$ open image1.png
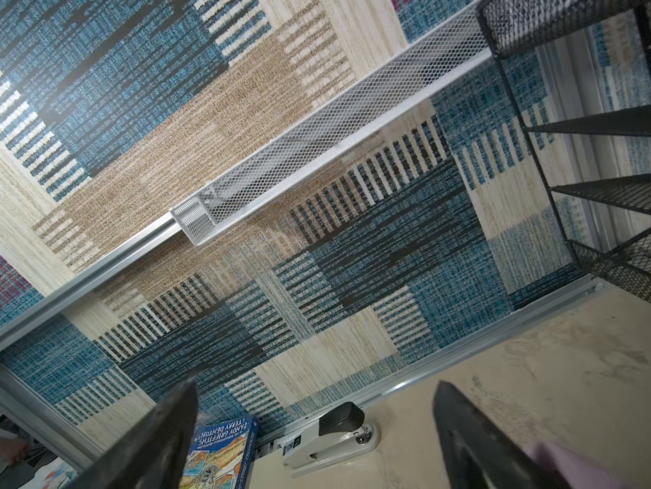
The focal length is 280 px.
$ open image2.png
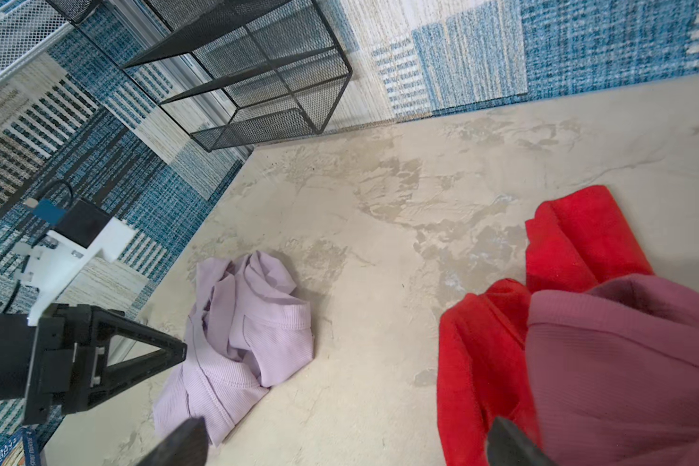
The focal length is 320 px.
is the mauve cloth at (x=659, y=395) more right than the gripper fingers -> yes
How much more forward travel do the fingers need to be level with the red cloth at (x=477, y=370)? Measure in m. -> about 0.067 meters
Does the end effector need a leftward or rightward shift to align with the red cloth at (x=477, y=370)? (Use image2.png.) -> right
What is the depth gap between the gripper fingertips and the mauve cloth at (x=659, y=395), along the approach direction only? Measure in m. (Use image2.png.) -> about 0.025 meters
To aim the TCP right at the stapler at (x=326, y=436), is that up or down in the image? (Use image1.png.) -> down
